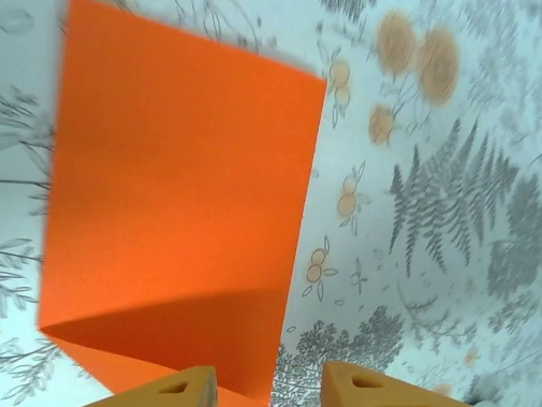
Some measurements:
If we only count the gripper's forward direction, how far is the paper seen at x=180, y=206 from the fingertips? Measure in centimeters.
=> The approach depth from the fingertips to the paper seen at x=180, y=206 is about 6.8 cm.
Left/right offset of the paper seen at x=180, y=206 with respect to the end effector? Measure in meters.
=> I need to move sideways to line up with the paper seen at x=180, y=206, and the move is 0.031 m left.
